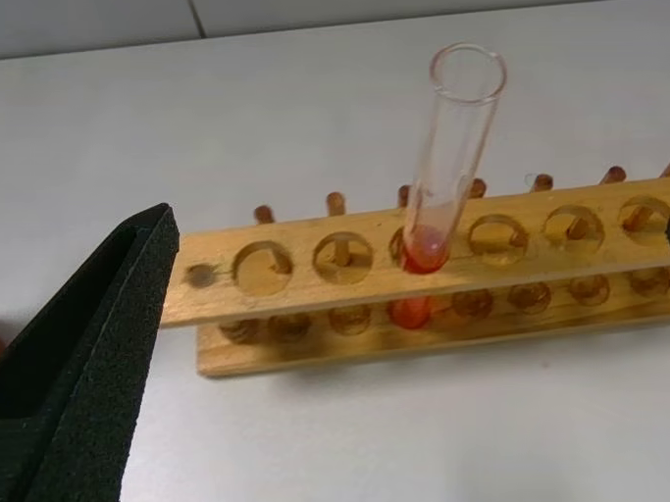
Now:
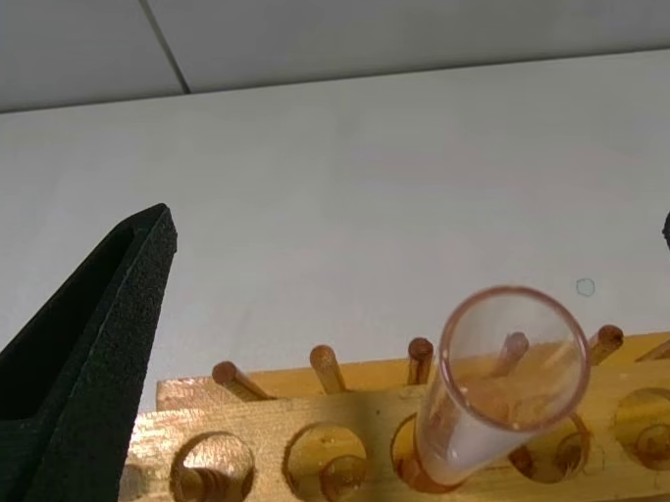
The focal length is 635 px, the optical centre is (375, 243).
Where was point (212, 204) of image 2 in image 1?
[230, 125]
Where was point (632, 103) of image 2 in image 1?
[569, 43]
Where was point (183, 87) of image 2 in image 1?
[201, 33]
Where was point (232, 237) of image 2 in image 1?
[248, 150]
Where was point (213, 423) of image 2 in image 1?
[259, 237]
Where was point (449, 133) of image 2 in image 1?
[423, 68]
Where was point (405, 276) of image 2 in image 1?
[390, 175]
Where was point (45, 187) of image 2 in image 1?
[88, 114]
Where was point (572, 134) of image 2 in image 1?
[521, 68]
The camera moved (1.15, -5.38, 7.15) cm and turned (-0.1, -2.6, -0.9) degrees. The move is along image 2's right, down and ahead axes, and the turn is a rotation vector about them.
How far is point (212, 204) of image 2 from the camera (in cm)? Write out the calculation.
Same point in image 1: (230, 125)
Lens distortion: small
Corrected for the turn = (230, 125) rotated by (0.1, 2.6, 0.9) degrees = (262, 123)
Disparity in y = 123 − 204 = -81 px
Pixels from centre = 123 − 243 = -120 px
Depth = (focal length × move down − pixels from centre × move ahead) ÷ disparity = (635 × (-5.38) − (-120) × 7.15) ÷ (-81) = (-3416.3 − (-858)) ÷ (-81) = -2558.3 ÷ (-81) = 31.6 cm
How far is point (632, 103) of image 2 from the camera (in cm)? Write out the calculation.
Same point in image 1: (569, 43)
Lens distortion: small
Corrected for the turn = (569, 43) rotated by (0.1, 2.6, 0.9) degrees = (604, 42)
Disparity in y = 42 − 103 = -61 px
Pixels from centre = 42 − 243 = -201 px
Depth = (focal length × move down − pixels from centre × move ahead) ÷ disparity = (635 × (-5.38) − (-201) × 7.15) ÷ (-61) = (-3416.3 − (-1437.15)) ÷ (-61) = -1979.15 ÷ (-61) = 32.4 cm
